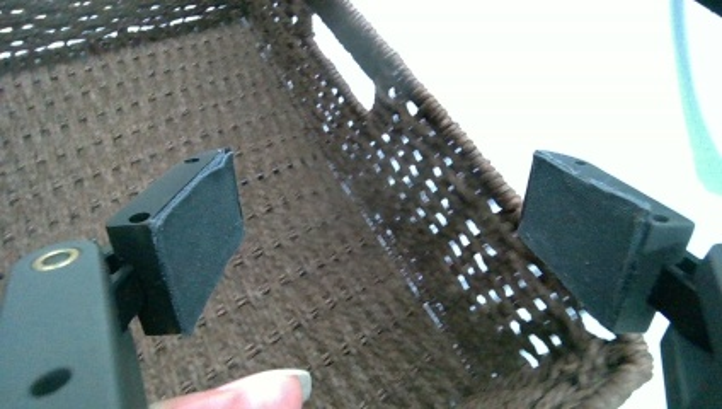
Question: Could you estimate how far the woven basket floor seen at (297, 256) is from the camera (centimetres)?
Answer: 23.6 cm.

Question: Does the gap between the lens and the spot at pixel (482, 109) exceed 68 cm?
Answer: No.

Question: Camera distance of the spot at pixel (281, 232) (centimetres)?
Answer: 24.2 cm.

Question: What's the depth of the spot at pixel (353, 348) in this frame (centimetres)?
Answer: 21.2 cm.

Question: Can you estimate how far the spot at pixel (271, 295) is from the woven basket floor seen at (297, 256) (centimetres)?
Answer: 2.9 cm.

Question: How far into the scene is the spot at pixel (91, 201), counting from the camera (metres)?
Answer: 0.236 m.

